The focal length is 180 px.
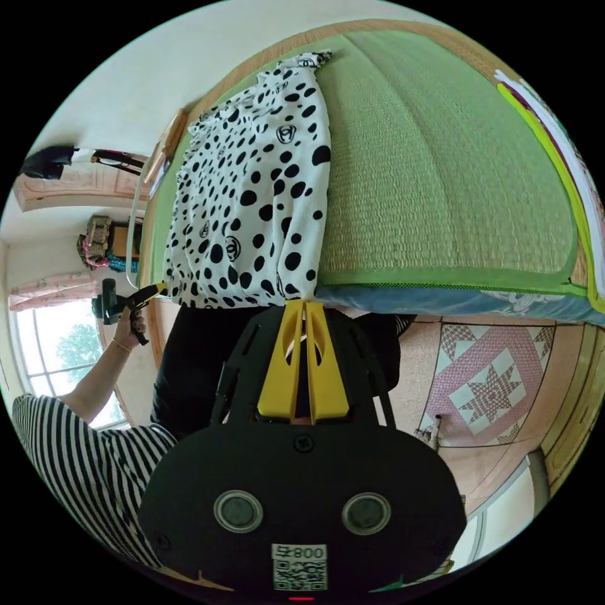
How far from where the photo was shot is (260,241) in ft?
0.72

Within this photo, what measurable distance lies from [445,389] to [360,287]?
720 mm

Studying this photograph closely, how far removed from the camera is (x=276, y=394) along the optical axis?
64 millimetres

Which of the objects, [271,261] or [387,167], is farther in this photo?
[271,261]

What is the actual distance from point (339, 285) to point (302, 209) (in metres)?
0.09

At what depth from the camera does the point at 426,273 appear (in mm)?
133

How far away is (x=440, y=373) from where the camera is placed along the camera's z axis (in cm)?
54.9

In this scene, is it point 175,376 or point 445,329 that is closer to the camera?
point 175,376

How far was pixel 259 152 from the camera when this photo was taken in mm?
205

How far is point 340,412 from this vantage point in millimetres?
59

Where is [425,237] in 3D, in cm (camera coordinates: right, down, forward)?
(11.0, -6.3, 13.0)

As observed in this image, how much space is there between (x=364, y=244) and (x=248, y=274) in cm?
15.4

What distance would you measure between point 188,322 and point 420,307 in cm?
41.3

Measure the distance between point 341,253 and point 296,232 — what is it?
0.05 m

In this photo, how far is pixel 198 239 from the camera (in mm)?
308

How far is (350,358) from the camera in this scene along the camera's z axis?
3.06 inches

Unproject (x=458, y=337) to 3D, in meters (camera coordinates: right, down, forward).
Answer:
(0.581, 0.110, 0.506)

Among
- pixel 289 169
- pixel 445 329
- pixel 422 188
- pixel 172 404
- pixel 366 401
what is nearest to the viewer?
pixel 366 401

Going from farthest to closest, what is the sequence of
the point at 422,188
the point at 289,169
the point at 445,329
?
1. the point at 445,329
2. the point at 289,169
3. the point at 422,188

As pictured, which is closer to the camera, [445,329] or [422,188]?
[422,188]

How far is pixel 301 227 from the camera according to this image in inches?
6.66

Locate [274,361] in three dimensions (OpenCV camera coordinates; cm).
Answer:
(-1.3, 2.4, 7.6)

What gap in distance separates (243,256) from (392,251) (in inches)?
7.38
